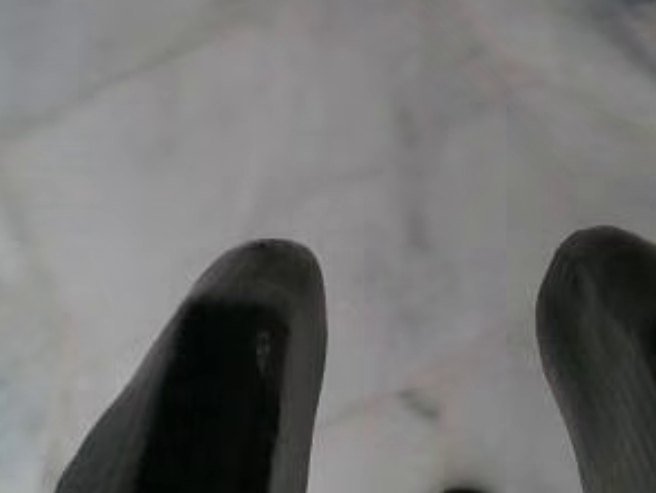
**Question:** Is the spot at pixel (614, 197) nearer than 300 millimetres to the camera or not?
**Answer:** No

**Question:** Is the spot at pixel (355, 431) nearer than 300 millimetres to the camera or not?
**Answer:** No

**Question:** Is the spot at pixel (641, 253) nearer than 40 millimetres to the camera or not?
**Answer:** No

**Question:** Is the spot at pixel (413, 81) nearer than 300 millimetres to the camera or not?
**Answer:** No

